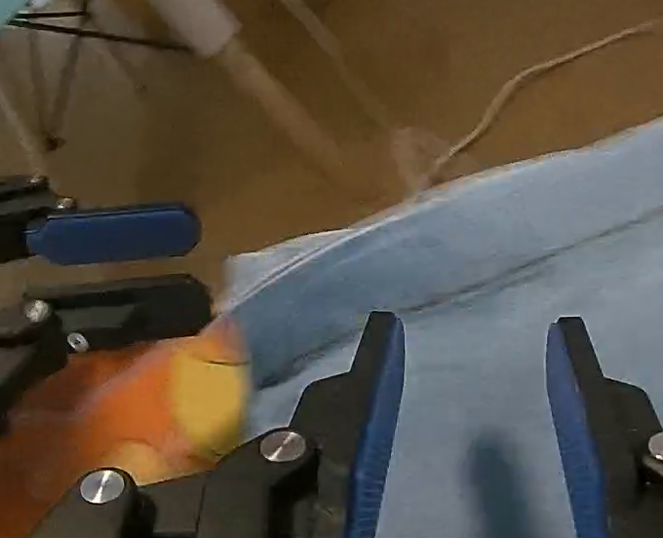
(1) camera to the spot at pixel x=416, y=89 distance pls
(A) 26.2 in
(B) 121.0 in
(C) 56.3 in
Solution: (A) 26.2 in
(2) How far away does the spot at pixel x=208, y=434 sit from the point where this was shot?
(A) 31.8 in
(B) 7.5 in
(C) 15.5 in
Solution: (B) 7.5 in
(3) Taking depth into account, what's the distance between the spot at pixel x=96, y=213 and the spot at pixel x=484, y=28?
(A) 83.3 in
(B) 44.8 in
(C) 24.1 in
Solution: (C) 24.1 in
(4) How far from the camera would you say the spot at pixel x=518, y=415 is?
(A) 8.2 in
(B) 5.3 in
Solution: (B) 5.3 in
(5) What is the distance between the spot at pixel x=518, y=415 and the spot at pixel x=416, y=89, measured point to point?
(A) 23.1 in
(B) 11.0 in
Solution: (A) 23.1 in
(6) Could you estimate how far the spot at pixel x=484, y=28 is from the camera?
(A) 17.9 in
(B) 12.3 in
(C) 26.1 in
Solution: (C) 26.1 in
